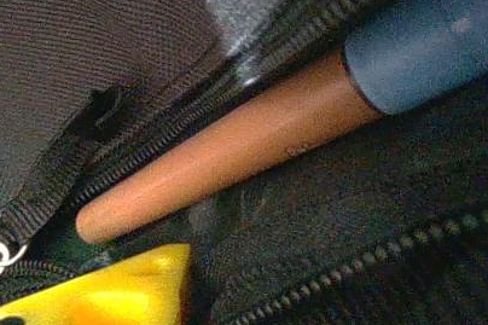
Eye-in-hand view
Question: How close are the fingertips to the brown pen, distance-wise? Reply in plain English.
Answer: The fingertips are 2.8 cm from the brown pen.

